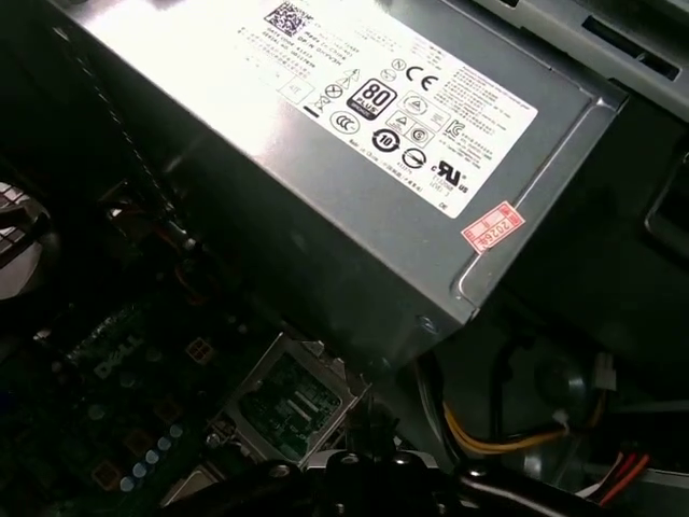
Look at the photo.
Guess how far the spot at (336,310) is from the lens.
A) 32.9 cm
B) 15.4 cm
B)

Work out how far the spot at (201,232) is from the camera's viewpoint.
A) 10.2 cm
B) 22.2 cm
B)

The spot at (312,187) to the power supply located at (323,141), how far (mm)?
13 mm

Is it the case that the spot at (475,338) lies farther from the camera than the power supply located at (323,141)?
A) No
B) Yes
B)

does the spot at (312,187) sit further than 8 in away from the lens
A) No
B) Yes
A)

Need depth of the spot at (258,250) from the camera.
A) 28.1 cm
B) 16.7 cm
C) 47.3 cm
B)

